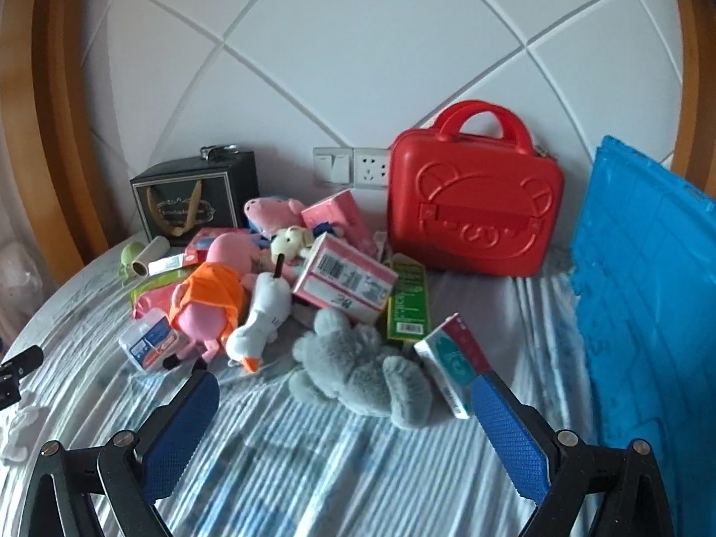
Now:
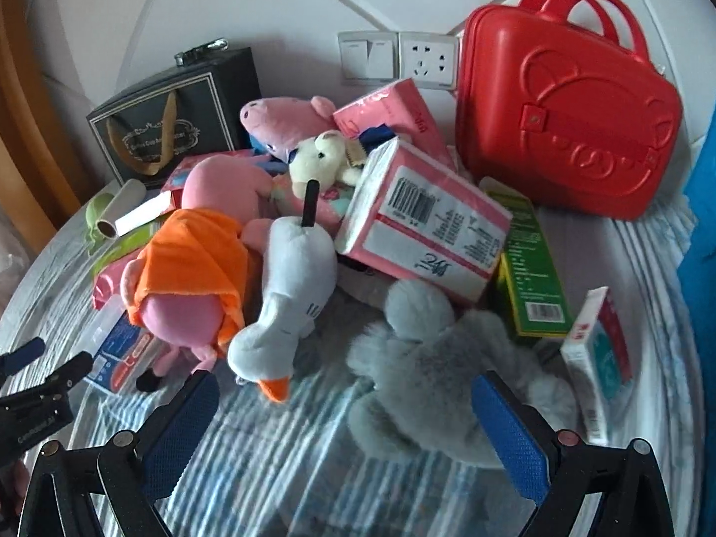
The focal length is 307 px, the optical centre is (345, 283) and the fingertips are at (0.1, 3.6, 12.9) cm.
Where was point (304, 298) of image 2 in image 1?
[271, 313]
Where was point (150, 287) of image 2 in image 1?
[191, 297]
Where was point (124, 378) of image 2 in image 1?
[153, 360]
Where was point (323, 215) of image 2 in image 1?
[287, 273]
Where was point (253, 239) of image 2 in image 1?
[247, 283]
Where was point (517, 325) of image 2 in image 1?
[388, 333]
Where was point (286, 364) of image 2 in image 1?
[258, 351]
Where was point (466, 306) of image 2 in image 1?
[357, 322]
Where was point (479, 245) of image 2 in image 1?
[372, 291]
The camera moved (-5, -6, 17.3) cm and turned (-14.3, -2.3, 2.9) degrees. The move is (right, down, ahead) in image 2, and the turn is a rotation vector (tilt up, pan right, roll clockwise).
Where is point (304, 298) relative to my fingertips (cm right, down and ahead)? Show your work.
Match in image 1: (271, 313)
Lens distortion: small
Corrected for the turn = (271, 313) rotated by (14.3, 2.3, -2.9) degrees = (283, 239)
Parallax in y = 239 − 298 = -59 px
Pixels from centre = 239 − 283 = -44 px
Depth = (focal length × move down − pixels from centre × move ahead) ÷ parallax = (307 × (-6) − (-44) × 17.3) ÷ (-59) = (-1842 − (-761.2)) ÷ (-59) = -1080.8 ÷ (-59) = 18.3 cm
Right of the camera = (x − centre x) × depth ÷ focal length = (304 − 345) × 18.3 ÷ 307 = -2.4 cm
Down from the camera = (y − centre y) × depth ÷ focal length = (298 − 283) × 18.3 ÷ 307 = 0.9 cm
Offset = (right, down, depth) − fingertips = (-2.4, 0.9, 18.3) − (0.1, 3.6, 12.9) = (-2.5, -2.7, 5.4) cm
Between the fingers? no
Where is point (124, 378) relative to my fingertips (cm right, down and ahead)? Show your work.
Match in image 1: (153, 360)
Lens distortion: large, but it mostly cancels out here
Corrected for the turn = (153, 360) rotated by (14.3, 2.3, -2.9) degrees = (178, 290)
Parallax in y = 290 − 378 = -88 px
Pixels from centre = 290 − 283 = 7 px
Depth = (focal length × move down − pixels from centre × move ahead) ÷ parallax = (307 × (-6) − 7 × 17.3) ÷ (-88) = (-1842 − 121.1) ÷ (-88) = -1963.1 ÷ (-88) = 22.3 cm
Right of the camera ≈ -20.8 cm
Down from the camera ≈ 8.9 cm
Offset = (right, down, depth) − fingertips = (-20.8, 8.9, 22.3) − (0.1, 3.6, 12.9) = (-20.9, 5.3, 9.4) cm
Between the fingers? no
